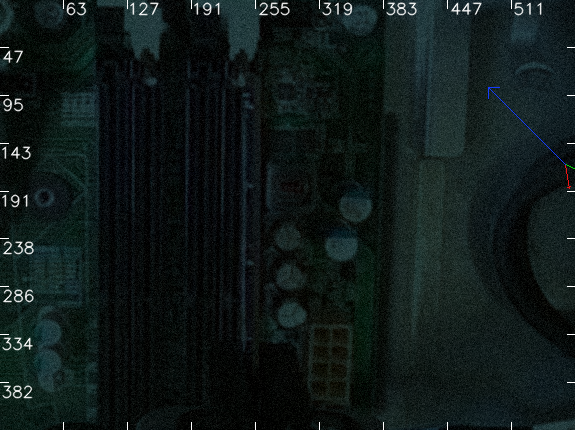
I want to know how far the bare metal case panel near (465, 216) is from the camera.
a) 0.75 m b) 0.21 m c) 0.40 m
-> b
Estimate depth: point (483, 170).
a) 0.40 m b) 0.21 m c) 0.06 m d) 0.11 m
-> b
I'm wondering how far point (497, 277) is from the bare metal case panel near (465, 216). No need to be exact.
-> 0.02 m
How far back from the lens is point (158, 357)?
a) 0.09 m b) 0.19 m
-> b
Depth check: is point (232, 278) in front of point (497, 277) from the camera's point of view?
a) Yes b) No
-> a
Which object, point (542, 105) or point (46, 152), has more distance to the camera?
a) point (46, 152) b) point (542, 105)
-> b
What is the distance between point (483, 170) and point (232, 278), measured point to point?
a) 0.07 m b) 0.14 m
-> a
